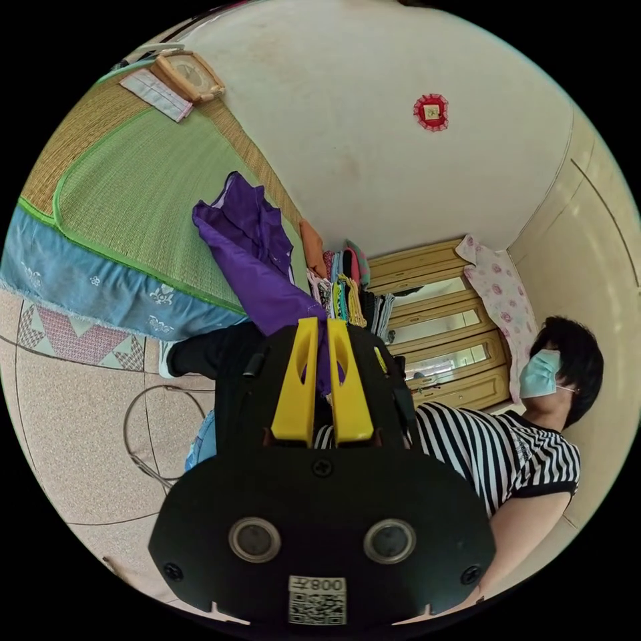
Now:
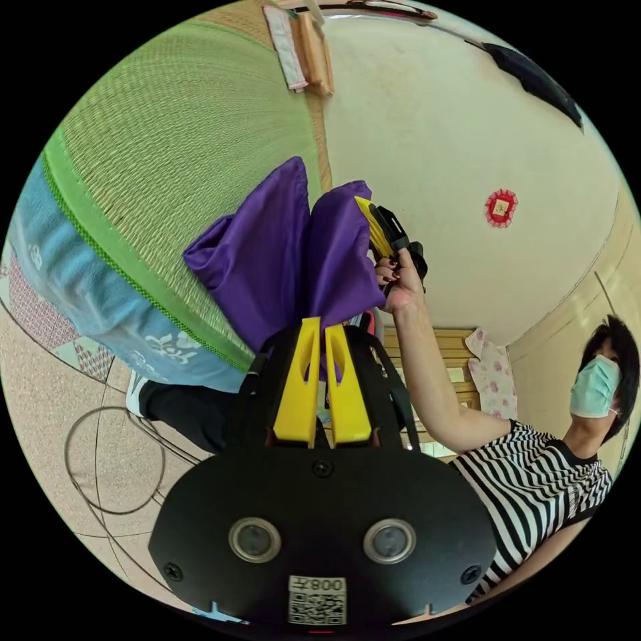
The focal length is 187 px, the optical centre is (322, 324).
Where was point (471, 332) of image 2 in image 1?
[460, 240]
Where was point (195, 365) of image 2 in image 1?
[177, 303]
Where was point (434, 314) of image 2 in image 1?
[414, 231]
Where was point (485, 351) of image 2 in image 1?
[480, 256]
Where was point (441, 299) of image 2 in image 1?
[414, 215]
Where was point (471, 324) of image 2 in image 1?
[458, 234]
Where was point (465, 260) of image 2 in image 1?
[420, 171]
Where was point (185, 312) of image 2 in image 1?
[160, 274]
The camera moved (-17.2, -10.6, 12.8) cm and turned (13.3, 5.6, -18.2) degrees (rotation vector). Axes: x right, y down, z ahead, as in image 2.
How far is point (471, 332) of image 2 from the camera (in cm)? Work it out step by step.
In image 1: (460, 240)
Lens distortion: too large to triangulate
Depth by eye ≈ 160.6 cm
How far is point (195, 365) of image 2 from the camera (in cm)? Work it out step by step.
In image 1: (177, 303)
Lens distortion: too large to triangulate
Depth by eye ≈ 15.6 cm
